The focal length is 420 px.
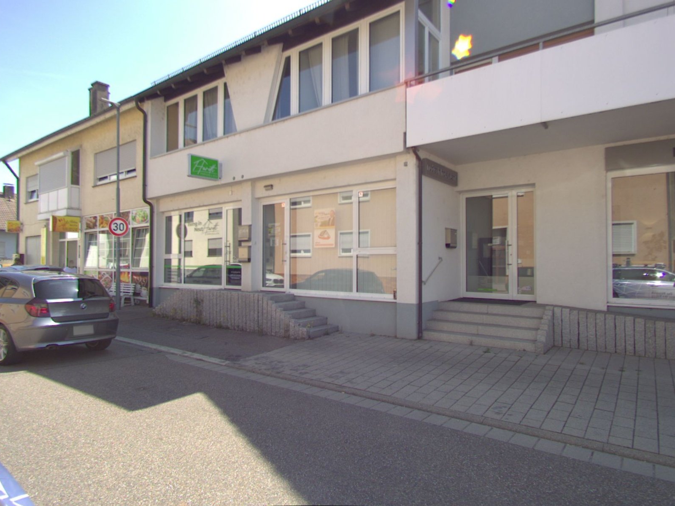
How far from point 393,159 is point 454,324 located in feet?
10.9

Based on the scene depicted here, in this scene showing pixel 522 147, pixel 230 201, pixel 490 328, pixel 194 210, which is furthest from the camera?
pixel 194 210

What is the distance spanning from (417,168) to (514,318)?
3165 mm

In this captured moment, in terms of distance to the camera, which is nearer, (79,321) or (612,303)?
(79,321)

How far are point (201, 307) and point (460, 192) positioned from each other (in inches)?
259

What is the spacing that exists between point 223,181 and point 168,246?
13.4 feet

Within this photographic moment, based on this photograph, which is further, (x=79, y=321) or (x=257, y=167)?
(x=257, y=167)

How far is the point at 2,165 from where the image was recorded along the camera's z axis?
20.5m

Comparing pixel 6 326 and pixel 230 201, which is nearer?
pixel 6 326

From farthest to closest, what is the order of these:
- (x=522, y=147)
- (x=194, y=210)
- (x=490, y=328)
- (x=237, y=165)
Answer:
(x=194, y=210) → (x=237, y=165) → (x=522, y=147) → (x=490, y=328)

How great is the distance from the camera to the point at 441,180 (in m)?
8.82

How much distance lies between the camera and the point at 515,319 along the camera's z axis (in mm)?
7563

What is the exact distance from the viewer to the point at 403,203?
8038 mm

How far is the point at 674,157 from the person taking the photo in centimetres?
723

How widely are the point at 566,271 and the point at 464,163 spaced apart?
9.70 feet

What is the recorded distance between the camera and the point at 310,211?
33.3 feet

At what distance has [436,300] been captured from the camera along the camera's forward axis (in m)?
8.56

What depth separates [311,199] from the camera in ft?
33.3

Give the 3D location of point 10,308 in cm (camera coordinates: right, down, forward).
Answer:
(-490, 82, 610)

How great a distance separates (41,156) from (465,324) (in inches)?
812

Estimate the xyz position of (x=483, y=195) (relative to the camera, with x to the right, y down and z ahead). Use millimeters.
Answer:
(3214, -1239, 9429)

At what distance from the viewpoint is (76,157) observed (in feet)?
58.2

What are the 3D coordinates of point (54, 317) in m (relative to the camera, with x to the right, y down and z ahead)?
(-4.27, 0.95, 6.17)
